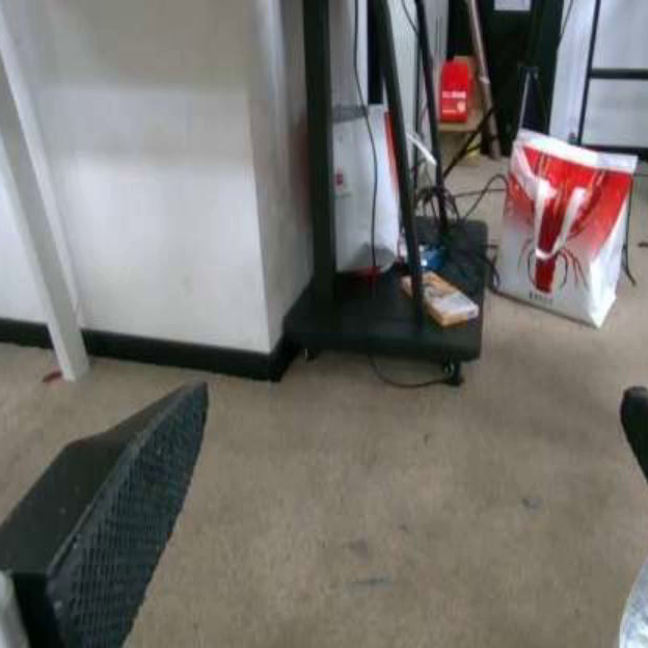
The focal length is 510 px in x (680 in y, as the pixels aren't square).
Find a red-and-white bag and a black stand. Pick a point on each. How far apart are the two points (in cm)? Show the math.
Red-and-white bag: pixel (570, 190), depth: about 116.6 cm
Black stand: pixel (345, 313), depth: about 111.5 cm
Difference across the image: about 56.3 cm
Depth difference = 116.6 - 111.5 = 5.1 cm
Distance = sqrt(difference across the image^2 + depth difference^2) = sqrt(56.3^2 + 5.1^2) = 56.5 cm
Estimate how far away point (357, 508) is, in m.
0.797
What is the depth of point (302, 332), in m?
1.072
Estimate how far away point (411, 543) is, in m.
0.743
